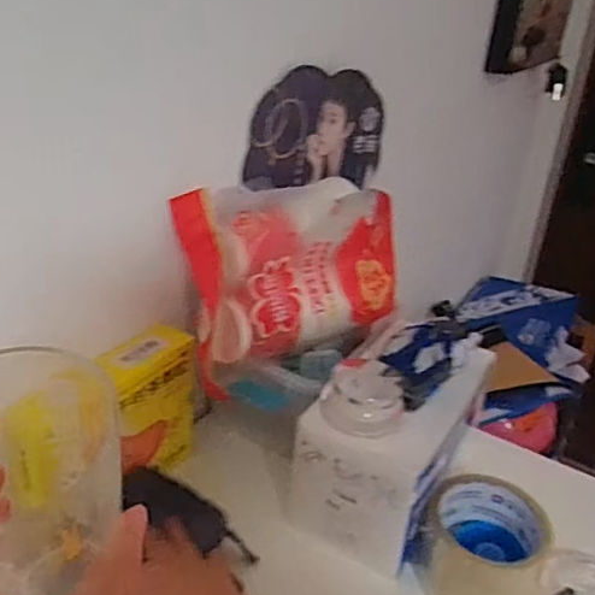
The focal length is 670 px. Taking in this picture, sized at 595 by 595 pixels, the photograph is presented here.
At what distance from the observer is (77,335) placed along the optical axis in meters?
0.927

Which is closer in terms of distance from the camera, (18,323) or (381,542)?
(381,542)

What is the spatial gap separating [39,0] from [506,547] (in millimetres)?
801

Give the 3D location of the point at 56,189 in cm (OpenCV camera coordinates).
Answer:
(-32.0, -14.4, 90.6)

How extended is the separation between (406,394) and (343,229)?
15.4cm

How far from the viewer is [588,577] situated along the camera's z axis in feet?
1.684

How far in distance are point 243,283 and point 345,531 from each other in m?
0.203

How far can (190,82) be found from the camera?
92.1 cm

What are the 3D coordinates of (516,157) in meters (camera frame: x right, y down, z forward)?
(0.558, -0.357, 1.666)

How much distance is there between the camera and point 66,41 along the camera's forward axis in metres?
0.860

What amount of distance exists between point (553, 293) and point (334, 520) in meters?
1.155

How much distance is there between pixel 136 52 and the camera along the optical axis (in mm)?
893

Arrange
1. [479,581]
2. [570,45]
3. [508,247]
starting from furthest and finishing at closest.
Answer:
[508,247] → [570,45] → [479,581]

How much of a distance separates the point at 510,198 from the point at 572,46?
410mm

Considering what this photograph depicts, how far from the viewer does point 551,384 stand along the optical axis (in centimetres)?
107.4

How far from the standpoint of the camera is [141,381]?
0.514 meters

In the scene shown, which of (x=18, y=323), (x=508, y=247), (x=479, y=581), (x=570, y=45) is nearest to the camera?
(x=479, y=581)

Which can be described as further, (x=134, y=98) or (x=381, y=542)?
(x=134, y=98)

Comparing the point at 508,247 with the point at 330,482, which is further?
the point at 508,247

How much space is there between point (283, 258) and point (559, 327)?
1.040 metres

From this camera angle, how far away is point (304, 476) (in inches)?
20.53

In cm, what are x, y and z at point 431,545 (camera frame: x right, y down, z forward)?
(10.0, 18.3, 50.7)

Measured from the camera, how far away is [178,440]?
0.580 metres
